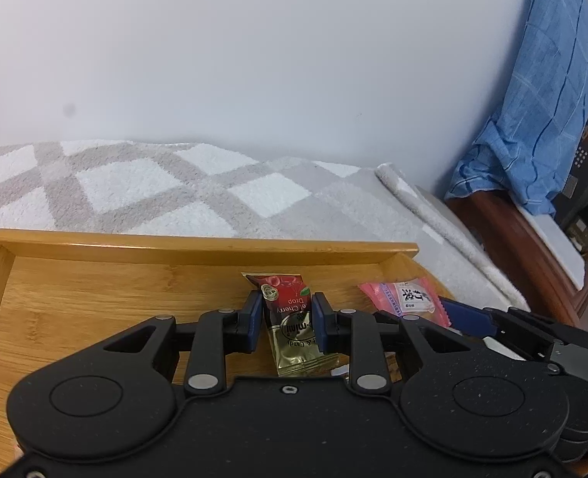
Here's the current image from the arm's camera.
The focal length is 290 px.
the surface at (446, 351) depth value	3.1 in
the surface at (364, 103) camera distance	15.1 in
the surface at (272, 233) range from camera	10.0 in
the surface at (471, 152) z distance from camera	19.2 in
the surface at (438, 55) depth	13.3 in
